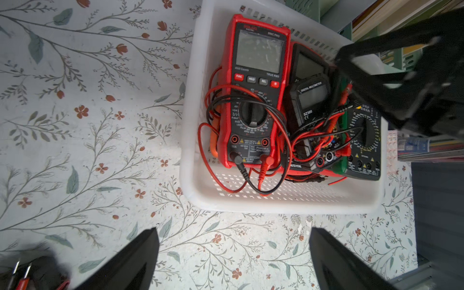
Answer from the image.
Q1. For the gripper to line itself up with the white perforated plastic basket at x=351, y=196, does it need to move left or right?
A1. Right

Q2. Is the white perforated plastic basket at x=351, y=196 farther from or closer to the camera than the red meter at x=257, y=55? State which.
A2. Farther

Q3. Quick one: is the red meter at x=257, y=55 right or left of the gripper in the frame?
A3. Right

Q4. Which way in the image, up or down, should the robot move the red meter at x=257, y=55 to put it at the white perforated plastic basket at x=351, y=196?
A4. Down

